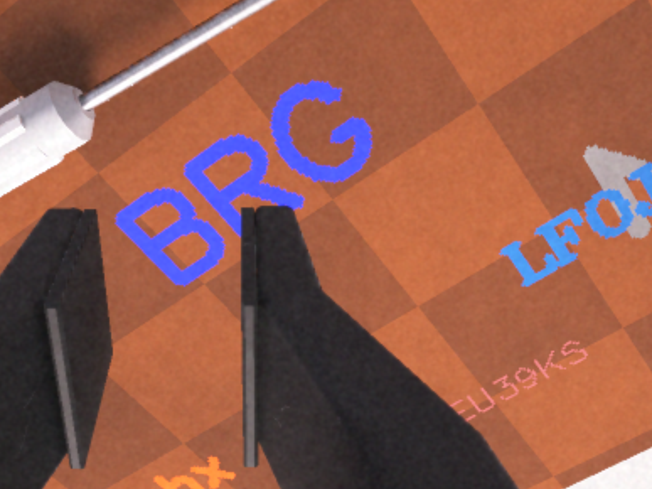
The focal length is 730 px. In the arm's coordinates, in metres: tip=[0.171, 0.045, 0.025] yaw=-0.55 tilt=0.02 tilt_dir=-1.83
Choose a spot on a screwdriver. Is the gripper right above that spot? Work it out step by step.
Screwdriver: at (59, 117)
Spot straight below the gripper: (193, 136)
Gap right in the image ≈ -0.023 m
Gap up in the image ≈ 0.009 m
Image right, in the arm's axes = (cos(yaw), sin(yaw)) = (cos(-0.55), sin(-0.55)) = (0.853, -0.523)
Image up, in the arm's axes = (-sin(yaw), cos(yaw)) = (0.523, 0.853)
Move = gap right * image right + gap up * image up = -0.023 * (0.853, -0.523) + 0.009 * (0.523, 0.853) = (-0.015, 0.020) m
Goal = tip + move = (0.171, 0.045) + (-0.015, 0.020) = (0.156, 0.065) m
Length of the move = sqrt((-0.015)^2 + 0.020^2) = 0.025 m
Lined up (within 0.02 m)? 0.025 >= 0.02, so no
